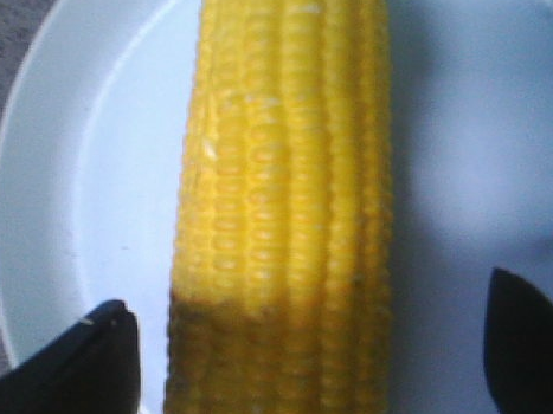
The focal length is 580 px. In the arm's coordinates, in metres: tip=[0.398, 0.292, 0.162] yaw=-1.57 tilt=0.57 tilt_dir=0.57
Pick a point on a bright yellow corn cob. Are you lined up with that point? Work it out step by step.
Bright yellow corn cob: at (280, 325)
Where the gripper would land: (319, 338)
Gap right in the image ≈ -0.005 m
Gap up in the image ≈ 0.003 m
Image right, in the arm's axes = (cos(yaw), sin(yaw)) = (cos(-1.57), sin(-1.57)) = (0.001, -1.000)
Image up, in the arm's axes = (-sin(yaw), cos(yaw)) = (1.000, 0.001)
Move = gap right × image right + gap up × image up = -0.005 × (0.001, -1.000) + 0.003 × (1.000, 0.001) = (0.003, 0.005) m
Target = tip + move = (0.398, 0.292) + (0.003, 0.005) = (0.401, 0.297) m
Length of the move = √(0.003² + 0.005²) = 0.006 m
Lined up (within 0.02 m)? 0.006 < 0.02, so yes
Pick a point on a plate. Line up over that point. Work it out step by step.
Plate: at (540, 36)
Where the gripper would land: (319, 338)
Gap right in the image ≈ 0.046 m
Gap up in the image ≈ 0.066 m
Image right, in the arm's axes = (cos(yaw), sin(yaw)) = (cos(-1.57), sin(-1.57)) = (0.001, -1.000)
Image up, in the arm's axes = (-sin(yaw), cos(yaw)) = (1.000, 0.001)
Move = gap right × image right + gap up × image up = 0.046 × (0.001, -1.000) + 0.066 × (1.000, 0.001) = (0.066, -0.046) m
Target = tip + move = (0.398, 0.292) + (0.066, -0.046) = (0.464, 0.246) m
Length of the move = √(0.066² + (-0.046)²) = 0.080 m
Lined up before moving (within 0.02 m)? 0.080 ≥ 0.02, so no
